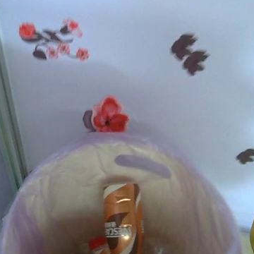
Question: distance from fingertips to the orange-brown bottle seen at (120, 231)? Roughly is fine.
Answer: 32 centimeters

